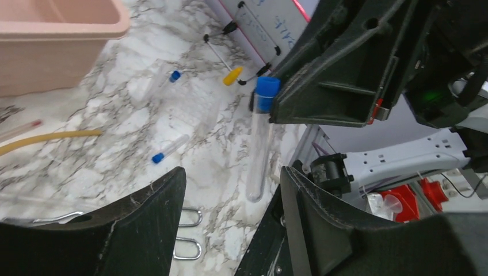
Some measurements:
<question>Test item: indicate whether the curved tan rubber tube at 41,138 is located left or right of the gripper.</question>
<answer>left</answer>
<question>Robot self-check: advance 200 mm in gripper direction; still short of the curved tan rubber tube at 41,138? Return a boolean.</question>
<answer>false</answer>
